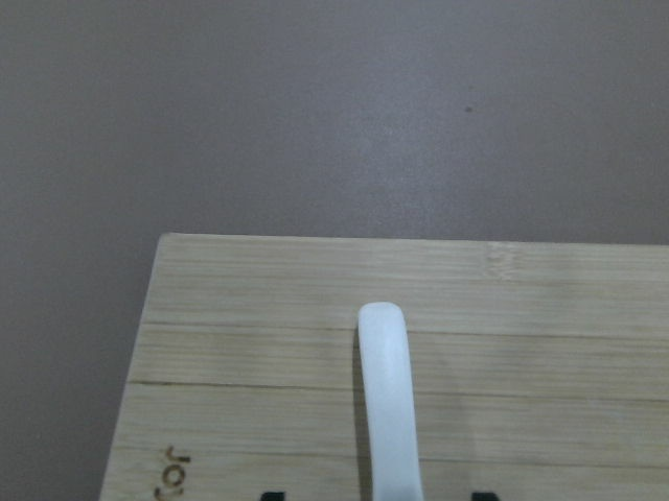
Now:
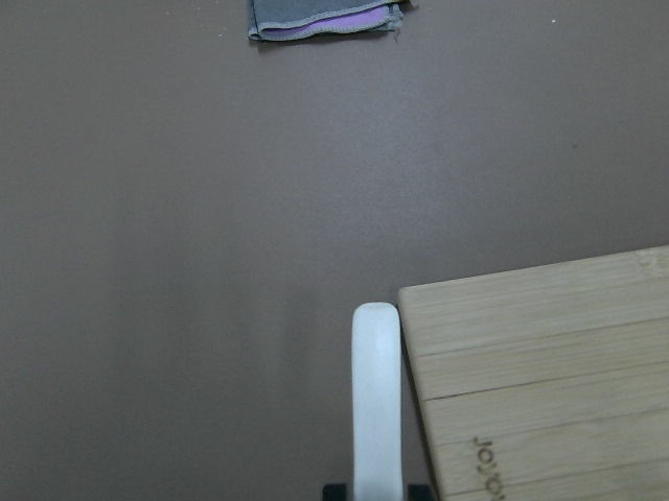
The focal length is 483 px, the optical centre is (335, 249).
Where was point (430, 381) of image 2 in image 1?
[145, 358]
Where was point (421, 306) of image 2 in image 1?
[179, 259]
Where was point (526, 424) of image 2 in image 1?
[248, 443]
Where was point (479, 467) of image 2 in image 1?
[158, 489]
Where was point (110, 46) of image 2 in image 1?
out of view
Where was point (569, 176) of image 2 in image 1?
[448, 143]
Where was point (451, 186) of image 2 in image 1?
[296, 130]
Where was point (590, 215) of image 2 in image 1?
[458, 193]
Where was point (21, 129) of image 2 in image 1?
out of view
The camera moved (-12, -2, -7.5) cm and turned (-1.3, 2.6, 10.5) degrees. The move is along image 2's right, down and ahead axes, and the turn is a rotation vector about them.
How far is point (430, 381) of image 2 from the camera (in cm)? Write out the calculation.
In image 1: (145, 358)
Lens distortion: small
Without the rotation = (145, 358) rotated by (1.3, -2.6, -10.5) degrees = (143, 384)
Parallax in x = 143 - 430 = -287 px
Pixels from centre = 143 - 335 = -192 px
Depth = (focal length × move right - pixels from centre × move ahead) / parallax = (483 × (-12) - (-192) × (-7.5)) / (-287) = (-5796 - 1440) / (-287) = -7236 / (-287) = 25.2 cm
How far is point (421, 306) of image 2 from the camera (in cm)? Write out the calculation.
In image 1: (179, 259)
Lens distortion: small
Without the rotation = (179, 259) rotated by (1.3, -2.6, -10.5) degrees = (158, 279)
Parallax in x = 158 - 421 = -263 px
Pixels from centre = 158 - 335 = -177 px
Depth = (focal length × move right - pixels from centre × move ahead) / parallax = (483 × (-12) - (-177) × (-7.5)) / (-263) = (-5796 - 1327.5) / (-263) = -7123.5 / (-263) = 27.1 cm
